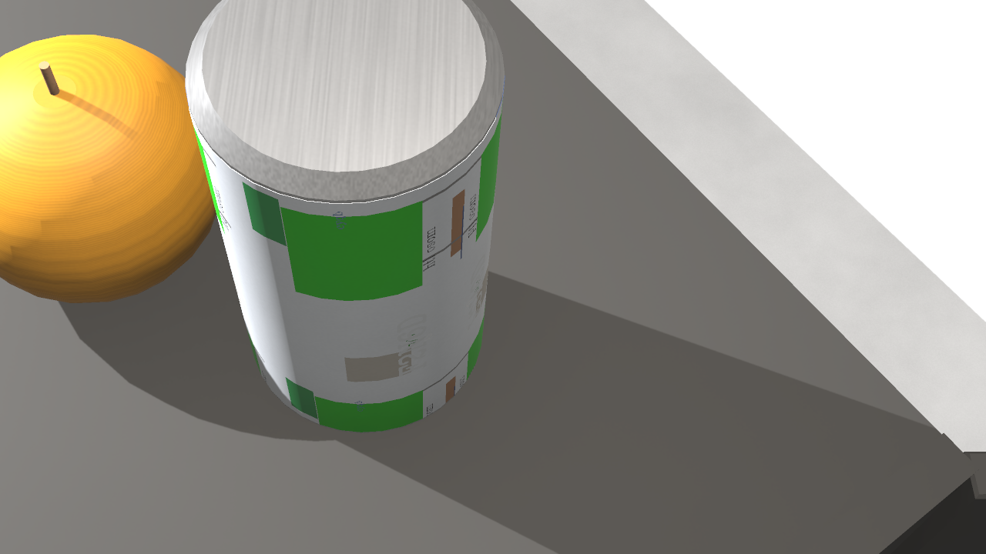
distance camera the can at (x=353, y=194)
Answer: ~24 cm
distance camera the spot at (x=346, y=383)
Answer: ~31 cm
distance camera the spot at (x=181, y=463)
Answer: ~34 cm
distance camera the spot at (x=796, y=354)
Answer: ~36 cm
distance camera the spot at (x=212, y=12)
Answer: ~26 cm
distance camera the spot at (x=223, y=515)
Answer: ~33 cm
